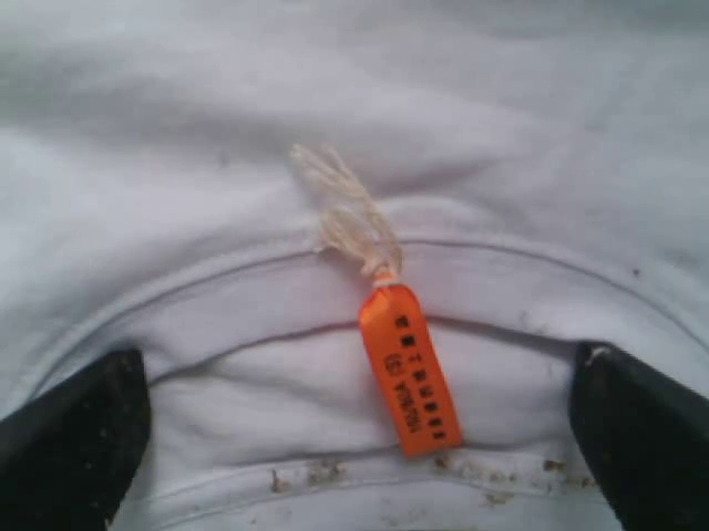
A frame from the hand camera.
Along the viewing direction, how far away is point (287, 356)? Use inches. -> The depth is 4.9 in.
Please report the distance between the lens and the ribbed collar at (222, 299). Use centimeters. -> Estimated at 11.8 cm.
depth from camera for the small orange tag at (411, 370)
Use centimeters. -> Roughly 11.2 cm.
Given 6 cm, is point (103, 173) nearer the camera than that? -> No.
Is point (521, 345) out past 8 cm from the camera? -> Yes.
